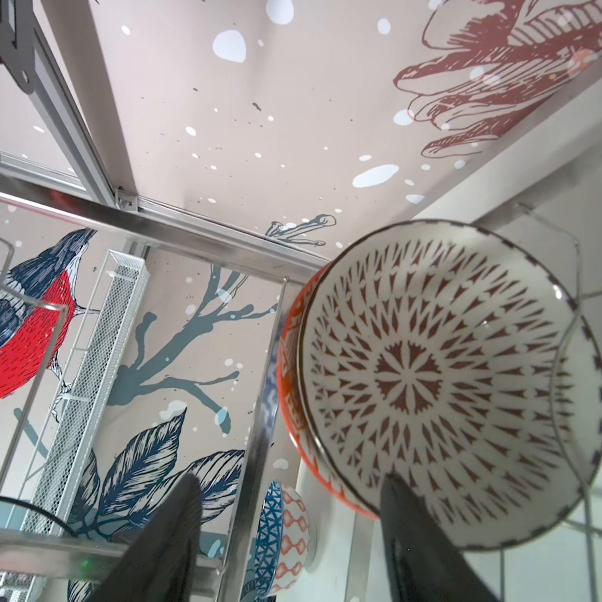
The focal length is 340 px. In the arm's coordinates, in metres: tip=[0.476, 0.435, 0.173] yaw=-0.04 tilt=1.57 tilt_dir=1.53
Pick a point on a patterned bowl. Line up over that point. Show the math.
Patterned bowl: pixel (438, 318)
Going straight down, the gripper lands at: (510, 548)
Gap right in the image ≈ 0.030 m (as if seen from straight overhead; perspective puts the point's pixel left of the landing spot)
Gap up in the image ≈ 0.084 m
Image right, in the arm's axes = (cos(yaw), sin(yaw)) = (cos(-0.04), sin(-0.04)) = (0.999, -0.040)
Image up, in the arm's axes = (-sin(yaw), cos(yaw)) = (0.040, 0.999)
Move = gap right · image right + gap up · image up = 0.030 · (0.999, -0.040) + 0.084 · (0.040, 0.999) = (0.033, 0.083) m
Target = tip + move = (0.476, 0.435) + (0.033, 0.083) = (0.509, 0.518) m
Distance to move = √(0.033² + 0.083²) = 0.089 m
Lined up already (within 0.02 m)? 0.089 ≥ 0.02, so no
